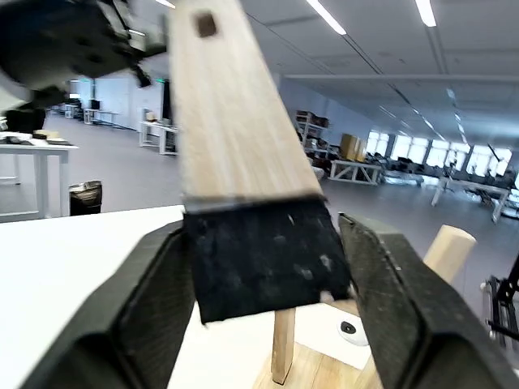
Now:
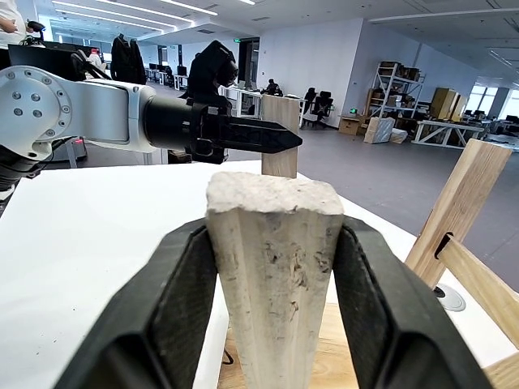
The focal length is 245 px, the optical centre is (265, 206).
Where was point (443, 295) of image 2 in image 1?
[353, 331]
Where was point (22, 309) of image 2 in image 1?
out of view
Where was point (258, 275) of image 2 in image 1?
out of view
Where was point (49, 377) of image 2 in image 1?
out of view
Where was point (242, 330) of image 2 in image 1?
out of view
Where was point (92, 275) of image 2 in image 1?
out of view
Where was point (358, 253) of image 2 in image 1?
on the gripper
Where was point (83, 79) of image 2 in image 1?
out of view
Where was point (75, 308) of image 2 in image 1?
out of view
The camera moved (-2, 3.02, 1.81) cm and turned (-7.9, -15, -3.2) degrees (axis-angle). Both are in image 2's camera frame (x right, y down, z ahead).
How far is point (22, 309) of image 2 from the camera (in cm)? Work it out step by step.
Same point in image 1: out of view, so can't triangulate
Estimated depth ≈ 28.6 cm
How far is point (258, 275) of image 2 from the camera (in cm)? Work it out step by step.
Same point in image 1: out of view, so can't triangulate
Estimated depth ≈ 8.7 cm
